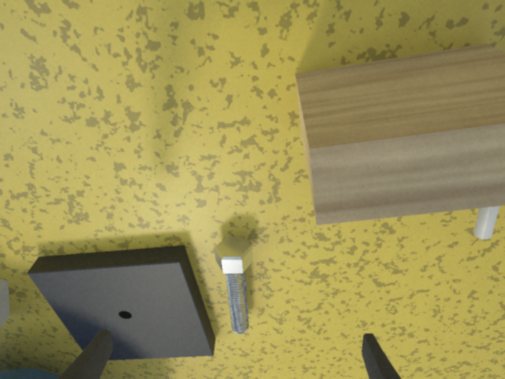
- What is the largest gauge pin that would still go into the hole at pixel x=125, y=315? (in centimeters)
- 0.7cm.
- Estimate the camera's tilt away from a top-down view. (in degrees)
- 35°.
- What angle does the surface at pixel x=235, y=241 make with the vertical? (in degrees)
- 0°.
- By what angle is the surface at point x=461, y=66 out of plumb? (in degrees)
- 0°.
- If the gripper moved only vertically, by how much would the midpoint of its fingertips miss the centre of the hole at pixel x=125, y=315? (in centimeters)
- 7.5cm.
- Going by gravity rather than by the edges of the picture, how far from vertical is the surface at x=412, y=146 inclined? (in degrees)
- 90°.
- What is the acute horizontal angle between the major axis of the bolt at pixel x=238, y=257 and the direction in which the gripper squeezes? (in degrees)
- 89°.
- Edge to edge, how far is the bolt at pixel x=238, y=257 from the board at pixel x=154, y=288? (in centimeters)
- 1.5cm.
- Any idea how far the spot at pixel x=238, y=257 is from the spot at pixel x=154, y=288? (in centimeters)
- 5.1cm.
